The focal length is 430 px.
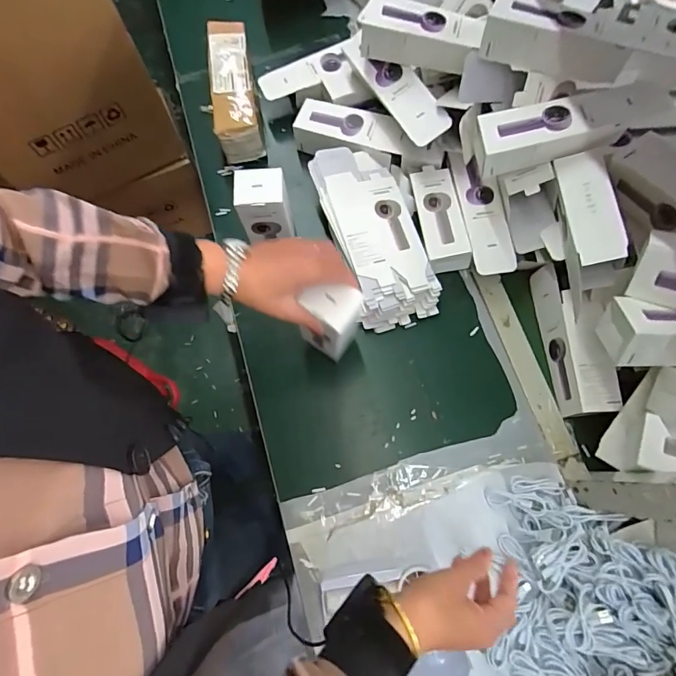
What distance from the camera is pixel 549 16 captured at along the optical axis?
0.56 meters

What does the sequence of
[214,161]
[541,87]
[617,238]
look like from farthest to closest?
[214,161] > [541,87] > [617,238]

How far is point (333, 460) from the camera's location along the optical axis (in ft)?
2.13

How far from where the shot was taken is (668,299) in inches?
20.14

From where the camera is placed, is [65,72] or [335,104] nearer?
[335,104]

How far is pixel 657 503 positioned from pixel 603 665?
0.851 feet

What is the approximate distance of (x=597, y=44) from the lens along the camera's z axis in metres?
0.54

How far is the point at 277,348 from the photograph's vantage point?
0.72m

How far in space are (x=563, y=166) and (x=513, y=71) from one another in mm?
151

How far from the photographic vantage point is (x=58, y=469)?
187 mm

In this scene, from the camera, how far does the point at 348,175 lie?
72.6 centimetres

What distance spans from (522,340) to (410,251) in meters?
0.23

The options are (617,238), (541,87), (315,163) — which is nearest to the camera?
(617,238)

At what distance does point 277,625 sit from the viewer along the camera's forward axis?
958 millimetres

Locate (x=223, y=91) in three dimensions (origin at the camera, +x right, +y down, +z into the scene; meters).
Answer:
(-0.207, -0.445, 0.774)

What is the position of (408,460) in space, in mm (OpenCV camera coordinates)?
(105, 183, 641)

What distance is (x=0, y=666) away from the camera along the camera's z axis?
150mm

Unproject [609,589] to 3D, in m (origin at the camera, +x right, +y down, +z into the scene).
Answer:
(0.331, 0.307, 0.524)

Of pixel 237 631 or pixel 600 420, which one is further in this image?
pixel 237 631

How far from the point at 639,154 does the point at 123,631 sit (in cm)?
71.8

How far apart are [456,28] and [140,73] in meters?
0.85

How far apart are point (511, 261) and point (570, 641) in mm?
516
